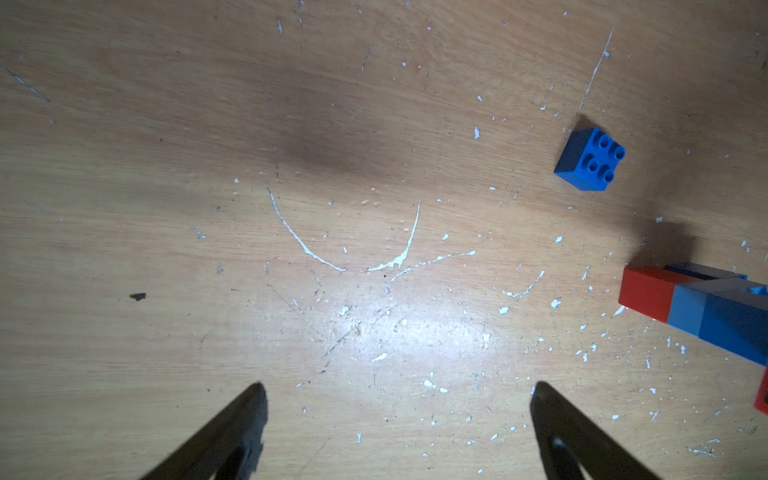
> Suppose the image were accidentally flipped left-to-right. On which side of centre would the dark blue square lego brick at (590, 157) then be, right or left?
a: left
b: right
a
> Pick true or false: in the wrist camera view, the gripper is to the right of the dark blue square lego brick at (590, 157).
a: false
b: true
a
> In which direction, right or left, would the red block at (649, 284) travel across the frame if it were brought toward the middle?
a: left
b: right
a
